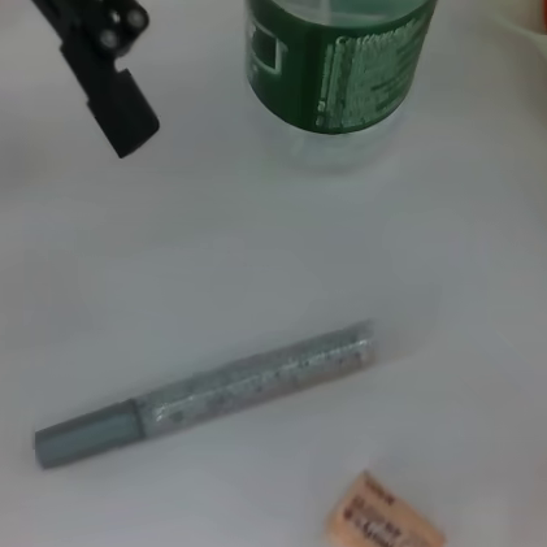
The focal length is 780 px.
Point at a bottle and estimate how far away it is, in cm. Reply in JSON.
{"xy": [331, 56], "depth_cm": 22.8}
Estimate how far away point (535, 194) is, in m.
0.292
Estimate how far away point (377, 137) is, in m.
0.280
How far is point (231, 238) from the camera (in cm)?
28.0
